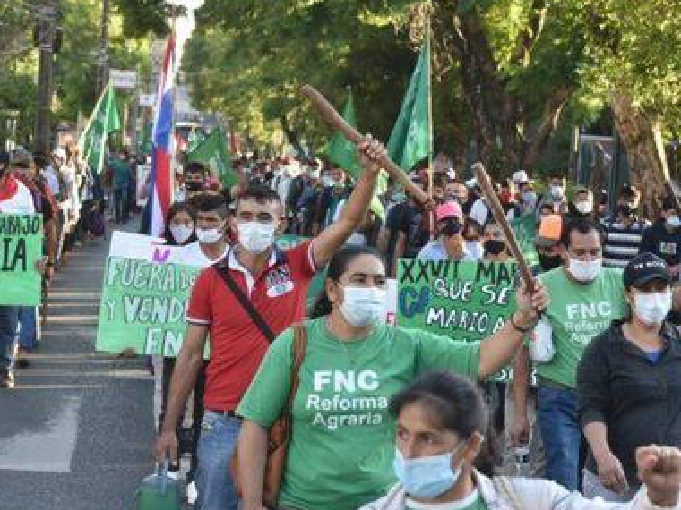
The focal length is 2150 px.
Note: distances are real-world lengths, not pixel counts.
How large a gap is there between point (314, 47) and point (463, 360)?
33032 mm

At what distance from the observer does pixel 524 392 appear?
981cm

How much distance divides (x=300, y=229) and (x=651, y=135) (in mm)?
5782

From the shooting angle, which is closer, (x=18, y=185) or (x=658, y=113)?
(x=18, y=185)

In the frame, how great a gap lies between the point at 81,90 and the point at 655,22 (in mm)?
52781

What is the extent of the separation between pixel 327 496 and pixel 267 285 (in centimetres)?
167

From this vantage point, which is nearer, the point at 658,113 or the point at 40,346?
the point at 40,346

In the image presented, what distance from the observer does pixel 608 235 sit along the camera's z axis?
19602 mm

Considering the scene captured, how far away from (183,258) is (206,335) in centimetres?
484

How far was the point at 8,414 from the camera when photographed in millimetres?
14881

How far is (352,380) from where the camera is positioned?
653 centimetres

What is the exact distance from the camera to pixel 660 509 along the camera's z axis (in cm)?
513

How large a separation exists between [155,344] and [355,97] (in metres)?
33.3

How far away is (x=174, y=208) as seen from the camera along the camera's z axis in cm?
1423

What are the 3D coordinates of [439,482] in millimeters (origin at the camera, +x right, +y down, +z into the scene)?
(235, 538, 5108)

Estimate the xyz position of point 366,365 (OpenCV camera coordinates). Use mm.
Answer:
(79, 338, 6558)

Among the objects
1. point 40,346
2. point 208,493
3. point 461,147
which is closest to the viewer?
point 208,493

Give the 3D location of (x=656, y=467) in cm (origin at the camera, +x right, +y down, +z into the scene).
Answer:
(73, 49, 500)

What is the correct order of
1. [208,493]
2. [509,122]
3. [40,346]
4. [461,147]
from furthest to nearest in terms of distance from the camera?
1. [461,147]
2. [509,122]
3. [40,346]
4. [208,493]

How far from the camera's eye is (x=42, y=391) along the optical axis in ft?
53.7

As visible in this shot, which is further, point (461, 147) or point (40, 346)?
point (461, 147)

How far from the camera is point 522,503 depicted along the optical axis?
17.4 feet

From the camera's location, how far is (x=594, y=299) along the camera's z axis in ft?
32.1
